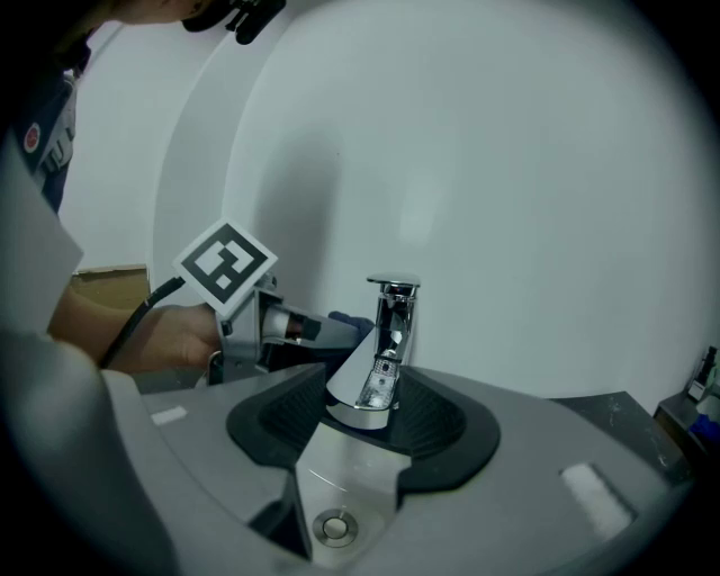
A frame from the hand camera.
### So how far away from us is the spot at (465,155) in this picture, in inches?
Around 7.5 in

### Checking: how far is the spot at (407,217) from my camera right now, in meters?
Around 0.233 m

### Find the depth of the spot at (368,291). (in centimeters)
Around 26.5 cm

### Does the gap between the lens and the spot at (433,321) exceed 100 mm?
Yep

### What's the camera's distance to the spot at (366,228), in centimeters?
Around 25.7 cm

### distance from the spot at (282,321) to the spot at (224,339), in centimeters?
Around 4.9 cm

